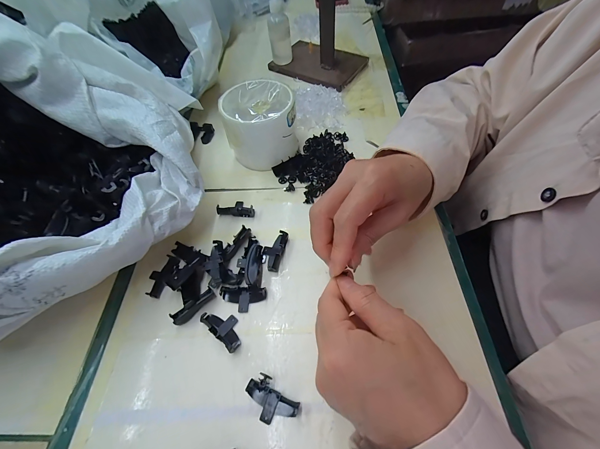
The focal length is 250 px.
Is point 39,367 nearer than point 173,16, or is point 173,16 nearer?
point 39,367

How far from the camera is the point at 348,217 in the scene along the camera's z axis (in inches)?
6.85

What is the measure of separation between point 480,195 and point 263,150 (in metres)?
0.262

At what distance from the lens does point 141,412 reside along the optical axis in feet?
0.653

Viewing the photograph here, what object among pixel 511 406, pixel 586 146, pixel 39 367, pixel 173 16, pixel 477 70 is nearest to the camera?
pixel 586 146

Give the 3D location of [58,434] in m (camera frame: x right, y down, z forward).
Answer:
(-0.185, 0.162, 0.196)

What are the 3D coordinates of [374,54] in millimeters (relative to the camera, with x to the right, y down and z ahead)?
(136, -312, 466)

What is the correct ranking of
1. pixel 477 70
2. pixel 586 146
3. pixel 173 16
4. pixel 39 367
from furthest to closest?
pixel 173 16 → pixel 477 70 → pixel 39 367 → pixel 586 146

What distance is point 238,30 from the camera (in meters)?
0.544

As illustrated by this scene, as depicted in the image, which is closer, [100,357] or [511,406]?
[511,406]

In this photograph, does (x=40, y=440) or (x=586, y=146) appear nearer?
(x=586, y=146)

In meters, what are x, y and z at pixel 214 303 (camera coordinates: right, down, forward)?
(-0.080, 0.074, 0.239)

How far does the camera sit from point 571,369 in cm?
15.8

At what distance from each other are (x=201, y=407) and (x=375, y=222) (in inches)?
7.76

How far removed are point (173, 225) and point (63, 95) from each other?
0.171 metres

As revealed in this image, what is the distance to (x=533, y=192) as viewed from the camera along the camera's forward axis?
0.697 ft

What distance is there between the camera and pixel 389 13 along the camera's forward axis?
61.5cm

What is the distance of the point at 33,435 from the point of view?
0.646ft

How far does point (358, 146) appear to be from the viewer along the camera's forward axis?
343 millimetres

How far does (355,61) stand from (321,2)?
0.351ft

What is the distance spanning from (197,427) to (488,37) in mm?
851

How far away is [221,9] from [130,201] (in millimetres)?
522

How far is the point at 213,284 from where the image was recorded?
0.244m
